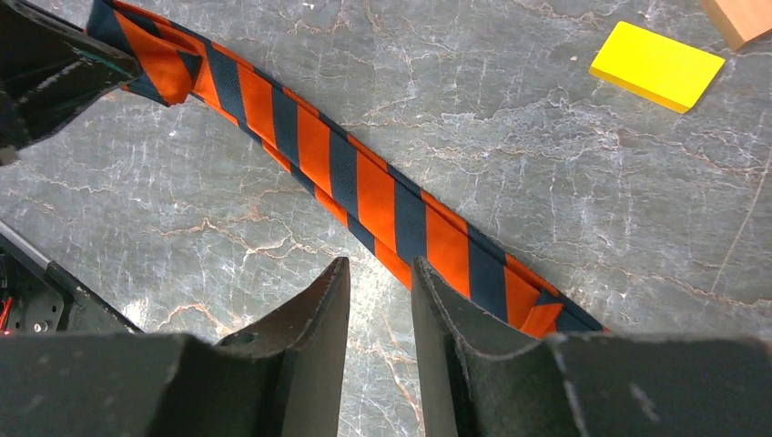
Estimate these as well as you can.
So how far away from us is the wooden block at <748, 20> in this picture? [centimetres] The wooden block at <748, 20> sits about 17.6 cm away.
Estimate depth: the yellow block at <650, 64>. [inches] It's 7.4 in away.
